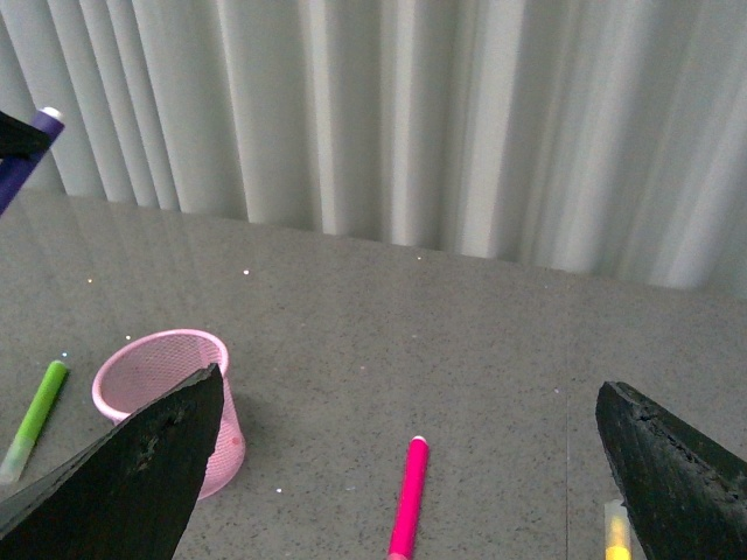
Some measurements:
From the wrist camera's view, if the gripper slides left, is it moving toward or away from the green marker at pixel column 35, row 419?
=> toward
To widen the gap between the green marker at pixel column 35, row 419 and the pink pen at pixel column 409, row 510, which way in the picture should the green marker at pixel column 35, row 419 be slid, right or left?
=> left
